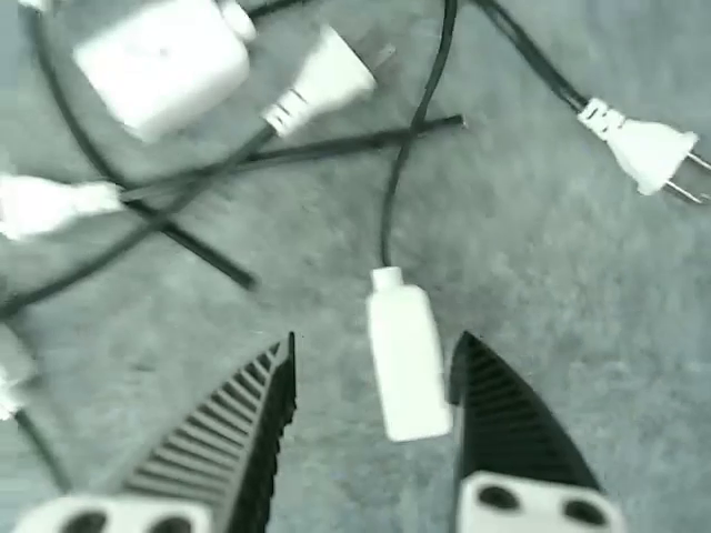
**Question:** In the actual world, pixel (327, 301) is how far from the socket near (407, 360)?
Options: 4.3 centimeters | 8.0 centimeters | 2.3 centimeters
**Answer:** 4.3 centimeters

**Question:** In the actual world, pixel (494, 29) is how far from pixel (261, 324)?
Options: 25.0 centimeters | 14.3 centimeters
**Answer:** 14.3 centimeters

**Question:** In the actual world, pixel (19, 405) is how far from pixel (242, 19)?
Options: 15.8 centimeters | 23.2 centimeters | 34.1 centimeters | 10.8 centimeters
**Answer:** 15.8 centimeters

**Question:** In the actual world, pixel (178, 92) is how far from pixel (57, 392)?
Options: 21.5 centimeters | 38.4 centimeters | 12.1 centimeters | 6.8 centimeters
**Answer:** 12.1 centimeters

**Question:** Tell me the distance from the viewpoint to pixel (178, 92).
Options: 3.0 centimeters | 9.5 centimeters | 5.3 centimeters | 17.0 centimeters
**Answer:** 17.0 centimeters

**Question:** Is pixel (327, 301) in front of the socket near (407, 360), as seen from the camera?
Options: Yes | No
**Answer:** No

